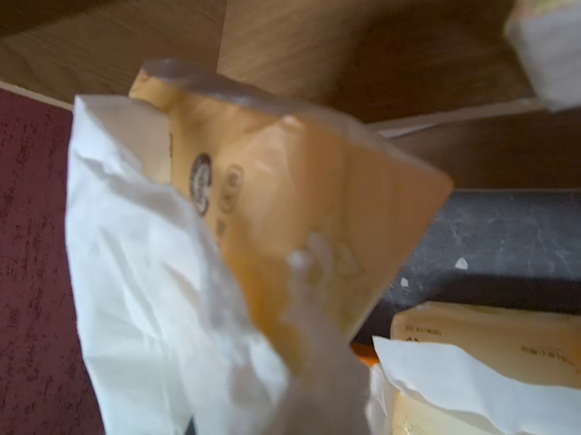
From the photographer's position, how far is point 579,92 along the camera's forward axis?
0.096 m

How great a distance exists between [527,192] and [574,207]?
0.027 meters

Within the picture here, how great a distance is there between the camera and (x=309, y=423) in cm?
6.7

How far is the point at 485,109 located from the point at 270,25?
5.34 inches

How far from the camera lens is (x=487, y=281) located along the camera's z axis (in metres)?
0.269

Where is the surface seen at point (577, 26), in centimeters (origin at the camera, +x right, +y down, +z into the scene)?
(6.0, -3.8, 7.3)

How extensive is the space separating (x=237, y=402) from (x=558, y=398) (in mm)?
180

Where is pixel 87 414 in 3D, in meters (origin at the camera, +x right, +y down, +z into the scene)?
(-0.377, 0.338, 0.623)

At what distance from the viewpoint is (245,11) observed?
0.727 ft

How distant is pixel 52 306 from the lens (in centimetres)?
56.2

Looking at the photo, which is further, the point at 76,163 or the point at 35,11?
the point at 35,11

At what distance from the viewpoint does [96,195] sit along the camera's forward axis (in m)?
0.080

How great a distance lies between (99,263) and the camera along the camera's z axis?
8.5 centimetres

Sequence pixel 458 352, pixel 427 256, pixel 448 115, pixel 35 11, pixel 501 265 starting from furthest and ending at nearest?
pixel 427 256
pixel 501 265
pixel 458 352
pixel 35 11
pixel 448 115

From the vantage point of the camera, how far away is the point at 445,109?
129mm

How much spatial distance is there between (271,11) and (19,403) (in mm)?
678

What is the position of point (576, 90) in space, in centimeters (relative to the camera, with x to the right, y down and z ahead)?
(7.7, -3.2, 9.6)

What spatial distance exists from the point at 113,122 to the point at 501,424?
0.235 m

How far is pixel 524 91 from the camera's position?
114 mm

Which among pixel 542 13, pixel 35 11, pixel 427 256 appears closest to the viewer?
pixel 542 13

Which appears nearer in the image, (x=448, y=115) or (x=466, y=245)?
(x=448, y=115)

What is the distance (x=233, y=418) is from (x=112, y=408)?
4.9cm

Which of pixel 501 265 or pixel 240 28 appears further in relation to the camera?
pixel 501 265
